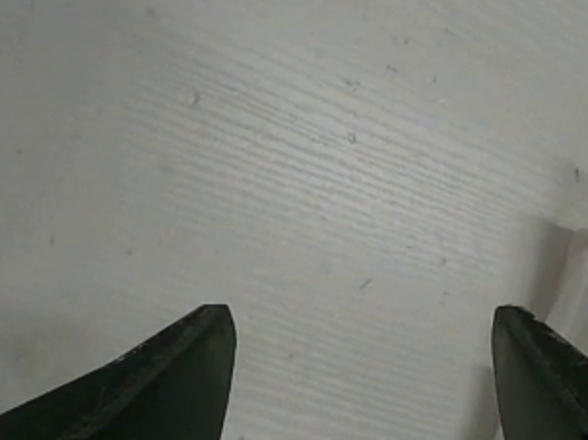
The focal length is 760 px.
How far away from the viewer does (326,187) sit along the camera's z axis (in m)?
0.231

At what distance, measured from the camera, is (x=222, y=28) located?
21.9 cm

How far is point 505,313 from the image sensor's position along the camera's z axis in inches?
5.29

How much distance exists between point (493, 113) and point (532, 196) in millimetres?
33

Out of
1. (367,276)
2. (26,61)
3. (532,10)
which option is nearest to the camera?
(26,61)

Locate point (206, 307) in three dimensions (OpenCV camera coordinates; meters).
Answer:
(-0.017, 0.017, 0.151)

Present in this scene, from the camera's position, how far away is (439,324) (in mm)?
245

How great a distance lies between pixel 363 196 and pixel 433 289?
39 mm

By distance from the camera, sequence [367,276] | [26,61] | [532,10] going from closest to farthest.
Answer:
1. [26,61]
2. [367,276]
3. [532,10]

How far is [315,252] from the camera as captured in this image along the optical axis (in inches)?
9.03

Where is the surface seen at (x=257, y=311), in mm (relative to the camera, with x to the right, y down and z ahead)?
(-10, 27, 223)

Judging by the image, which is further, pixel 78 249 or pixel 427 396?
pixel 427 396

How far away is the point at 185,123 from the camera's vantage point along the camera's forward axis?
0.708ft

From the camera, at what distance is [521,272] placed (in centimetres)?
25.6

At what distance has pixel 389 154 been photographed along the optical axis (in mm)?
238

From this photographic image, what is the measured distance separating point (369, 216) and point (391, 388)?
0.056m

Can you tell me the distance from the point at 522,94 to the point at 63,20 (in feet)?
0.484

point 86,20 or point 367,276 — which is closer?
point 86,20

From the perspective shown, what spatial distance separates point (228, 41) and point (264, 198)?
46 millimetres

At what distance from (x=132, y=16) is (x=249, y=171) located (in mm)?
52

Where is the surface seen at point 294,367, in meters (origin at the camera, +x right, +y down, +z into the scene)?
(0.000, 0.044, 0.227)

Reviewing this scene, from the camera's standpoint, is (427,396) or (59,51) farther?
(427,396)

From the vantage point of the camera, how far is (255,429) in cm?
22.3
